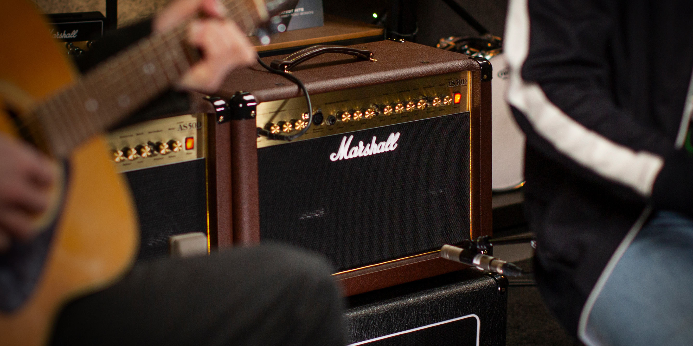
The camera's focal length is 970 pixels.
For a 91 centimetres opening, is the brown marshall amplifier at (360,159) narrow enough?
Yes.
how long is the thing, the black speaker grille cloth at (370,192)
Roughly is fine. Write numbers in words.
Forty-three centimetres.
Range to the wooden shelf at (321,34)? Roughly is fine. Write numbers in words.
Two hundred twenty centimetres.
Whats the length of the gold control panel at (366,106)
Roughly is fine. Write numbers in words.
Forty-three centimetres.
